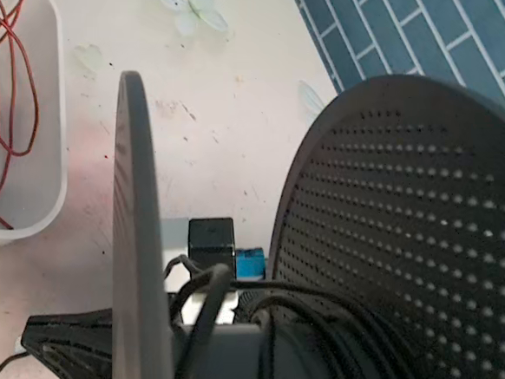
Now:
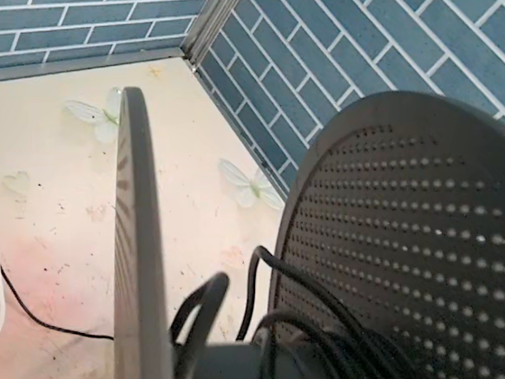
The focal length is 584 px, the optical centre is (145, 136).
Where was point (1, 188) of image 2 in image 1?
[71, 58]
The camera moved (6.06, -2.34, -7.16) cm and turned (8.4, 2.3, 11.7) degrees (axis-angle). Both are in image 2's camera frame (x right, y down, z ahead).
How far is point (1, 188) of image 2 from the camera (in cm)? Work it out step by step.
Match in image 1: (71, 58)
Lens distortion: small
With the camera's turn undone = (71, 58) rotated by (-8.4, -2.3, -11.7) degrees = (42, 162)
Disparity in x = 42 - 1 = 41 px
Pixels from centre = 42 - 145 = -103 px
Depth = (focal length × move right - pixels from centre × move ahead) / disparity = (584 × 6.06 - (-103) × (-7.16)) / 41 = (3539.04 - 737.48) / 41 = 2801.56 / 41 = 68.3 cm
